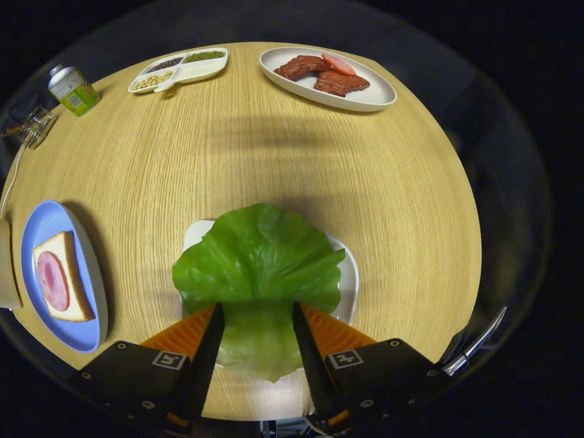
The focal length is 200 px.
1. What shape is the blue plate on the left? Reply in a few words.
Oval
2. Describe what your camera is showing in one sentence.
A two-fingered gripper is over a green lettuce leaf on a white plate, on a wooden table that also holds a blue plate with sliced bread and a pink round slice, a dish of reddish-brown meat, a divided tray and a small can.
3. Work out which of the round wooden table located at (241, 163) and the surface at (410, 187) is closer to the camera.
Pretty sure it's the round wooden table located at (241, 163).
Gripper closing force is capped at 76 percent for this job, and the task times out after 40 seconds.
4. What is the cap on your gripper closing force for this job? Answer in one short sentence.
The gripper closing force is capped at 76 percent.
5. What's the depth to the surface at (281, 201) (inches)?
Estimated at 6.5 inches.
6. Depth estimate for the surface at (393, 147), please. (in inches)
Somewhere near 8.1 inches.
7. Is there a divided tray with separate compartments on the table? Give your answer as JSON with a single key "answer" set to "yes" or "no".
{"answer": "yes"}
